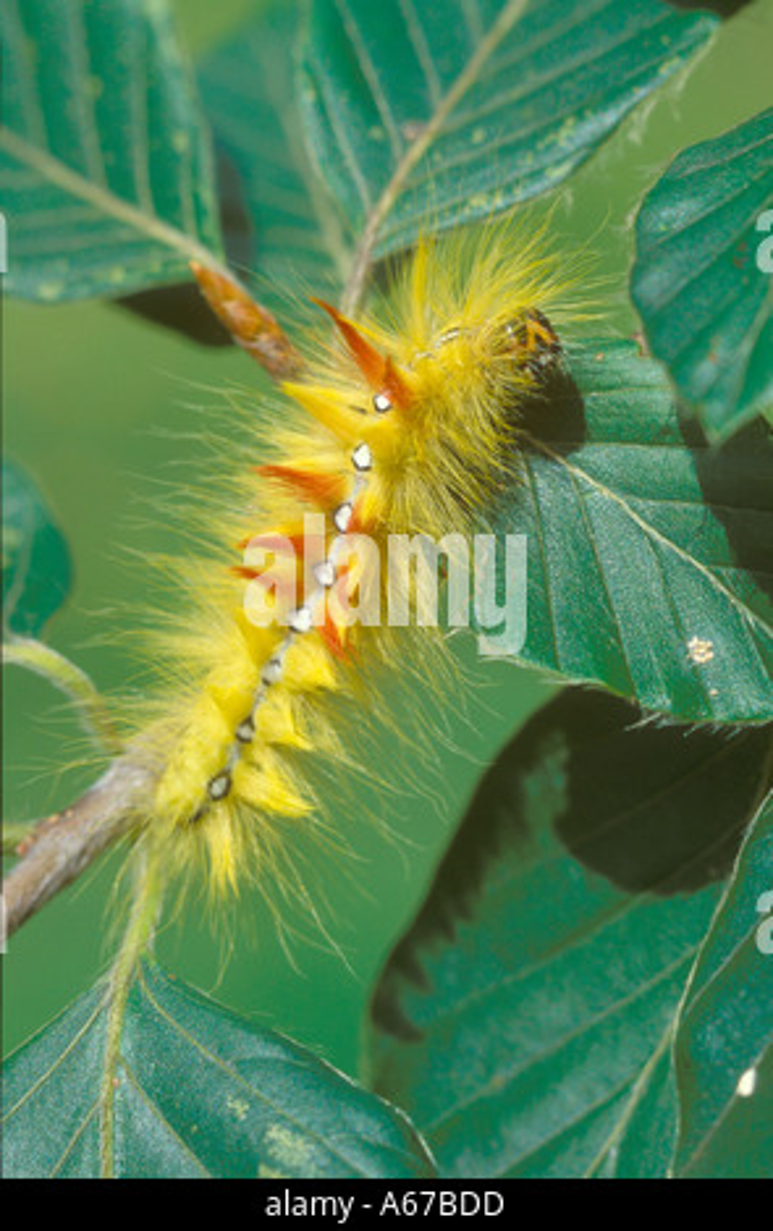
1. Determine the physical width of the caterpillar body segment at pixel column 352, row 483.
about 1.0 cm
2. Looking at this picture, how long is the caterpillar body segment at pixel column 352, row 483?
about 3.7 cm
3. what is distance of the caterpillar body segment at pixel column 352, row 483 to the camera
about 10.5 cm
